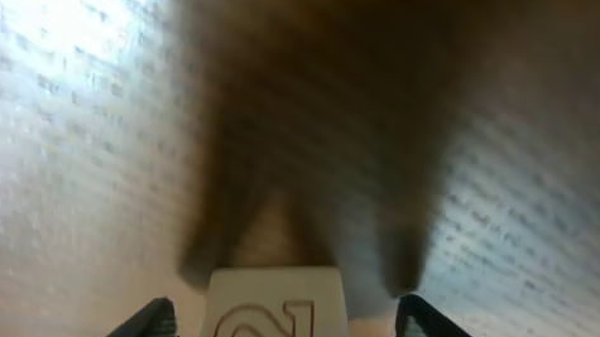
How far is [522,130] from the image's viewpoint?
0.06 meters

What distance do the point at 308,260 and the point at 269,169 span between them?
0.096ft

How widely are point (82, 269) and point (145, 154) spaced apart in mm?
51

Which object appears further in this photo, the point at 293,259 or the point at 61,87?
the point at 293,259

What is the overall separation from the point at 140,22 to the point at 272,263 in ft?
0.19

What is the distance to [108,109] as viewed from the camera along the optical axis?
0.06 m

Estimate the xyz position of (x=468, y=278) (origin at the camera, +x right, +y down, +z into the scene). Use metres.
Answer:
(0.036, 0.024, 0.089)

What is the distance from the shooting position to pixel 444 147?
6.1cm

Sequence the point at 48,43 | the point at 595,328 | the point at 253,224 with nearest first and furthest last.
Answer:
the point at 48,43, the point at 253,224, the point at 595,328

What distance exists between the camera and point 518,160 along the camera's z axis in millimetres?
62

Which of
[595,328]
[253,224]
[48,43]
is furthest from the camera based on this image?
[595,328]

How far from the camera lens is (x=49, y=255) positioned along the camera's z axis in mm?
93

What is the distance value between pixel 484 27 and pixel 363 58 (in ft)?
0.04

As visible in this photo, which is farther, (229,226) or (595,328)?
(595,328)

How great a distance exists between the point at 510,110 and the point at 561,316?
71 mm

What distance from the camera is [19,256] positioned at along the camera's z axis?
0.312 feet

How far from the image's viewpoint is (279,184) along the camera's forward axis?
0.07 m

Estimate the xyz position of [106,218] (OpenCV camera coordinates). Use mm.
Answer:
(-39, 10, 80)

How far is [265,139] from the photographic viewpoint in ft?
0.20

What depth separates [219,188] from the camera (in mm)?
71

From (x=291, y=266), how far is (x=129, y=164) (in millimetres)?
41

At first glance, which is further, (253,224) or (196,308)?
(196,308)

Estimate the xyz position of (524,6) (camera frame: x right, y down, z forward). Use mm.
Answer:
(24, -17, 45)
